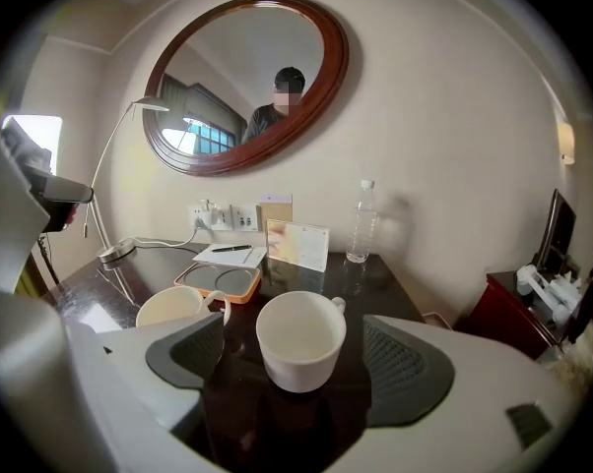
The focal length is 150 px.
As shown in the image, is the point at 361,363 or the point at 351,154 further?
the point at 351,154

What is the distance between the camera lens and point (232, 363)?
0.492 feet

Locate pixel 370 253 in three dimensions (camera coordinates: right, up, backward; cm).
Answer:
(23.8, -5.3, -44.6)

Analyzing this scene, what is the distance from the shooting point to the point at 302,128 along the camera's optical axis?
13.40 inches

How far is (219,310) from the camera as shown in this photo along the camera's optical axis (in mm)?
234

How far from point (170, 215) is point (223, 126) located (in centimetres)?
40.5

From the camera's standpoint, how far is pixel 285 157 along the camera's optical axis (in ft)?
1.288

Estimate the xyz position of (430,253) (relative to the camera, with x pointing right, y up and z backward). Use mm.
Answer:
(476, -56, -421)

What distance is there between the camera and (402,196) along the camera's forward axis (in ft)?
1.250

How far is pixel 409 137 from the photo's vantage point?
322mm

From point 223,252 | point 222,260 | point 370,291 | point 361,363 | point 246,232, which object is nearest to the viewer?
point 361,363

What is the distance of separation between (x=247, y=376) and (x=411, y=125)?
2.148 feet

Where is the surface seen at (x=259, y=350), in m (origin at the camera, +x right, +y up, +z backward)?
(-0.051, -0.159, -0.172)

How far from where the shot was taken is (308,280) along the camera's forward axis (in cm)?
32.8

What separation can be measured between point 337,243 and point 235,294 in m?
0.323

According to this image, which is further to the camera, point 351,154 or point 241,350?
point 351,154

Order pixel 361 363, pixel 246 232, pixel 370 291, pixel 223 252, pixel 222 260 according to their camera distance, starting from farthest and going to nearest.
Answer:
1. pixel 246 232
2. pixel 223 252
3. pixel 222 260
4. pixel 370 291
5. pixel 361 363

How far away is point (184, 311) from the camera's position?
16.0 cm

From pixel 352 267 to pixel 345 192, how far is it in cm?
21.1

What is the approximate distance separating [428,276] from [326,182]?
521 millimetres

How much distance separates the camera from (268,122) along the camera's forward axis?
1.147 ft

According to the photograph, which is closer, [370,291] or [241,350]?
[241,350]

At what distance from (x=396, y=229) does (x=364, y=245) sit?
143 mm
